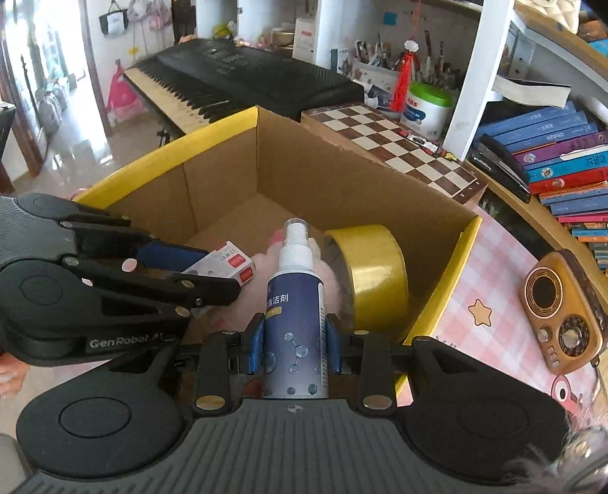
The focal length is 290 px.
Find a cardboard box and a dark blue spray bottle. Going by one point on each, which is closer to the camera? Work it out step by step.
Cardboard box: at (213, 131), depth ≈ 24.2 cm
Dark blue spray bottle: at (295, 327), depth ≈ 12.3 cm
Compare the depths: 12.3 < 24.2
Closer: dark blue spray bottle
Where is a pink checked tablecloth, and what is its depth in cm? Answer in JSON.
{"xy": [494, 274], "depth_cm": 29.9}
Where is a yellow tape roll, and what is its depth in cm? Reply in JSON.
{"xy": [374, 274], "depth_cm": 19.0}
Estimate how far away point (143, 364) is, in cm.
7.5
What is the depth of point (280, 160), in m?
0.291
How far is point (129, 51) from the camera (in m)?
1.549
